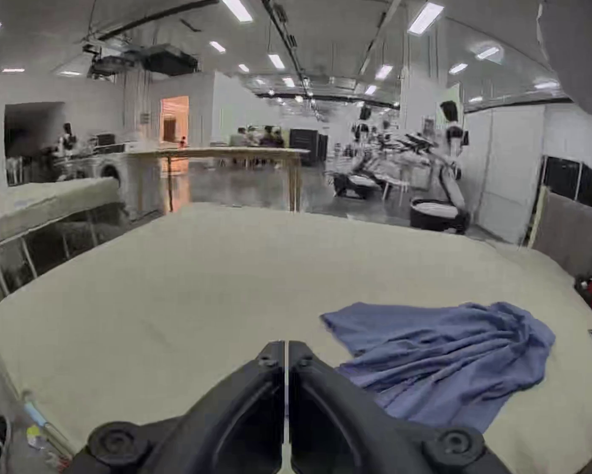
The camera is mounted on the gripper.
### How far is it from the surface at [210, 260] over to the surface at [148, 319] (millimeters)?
279 millimeters

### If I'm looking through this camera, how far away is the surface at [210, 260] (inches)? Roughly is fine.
26 inches

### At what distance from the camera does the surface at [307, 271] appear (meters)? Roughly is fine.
0.64 meters

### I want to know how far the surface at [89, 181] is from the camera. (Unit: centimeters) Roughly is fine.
132 centimeters

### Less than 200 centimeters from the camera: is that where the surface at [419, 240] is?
yep

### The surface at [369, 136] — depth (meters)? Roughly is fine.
3.49 meters

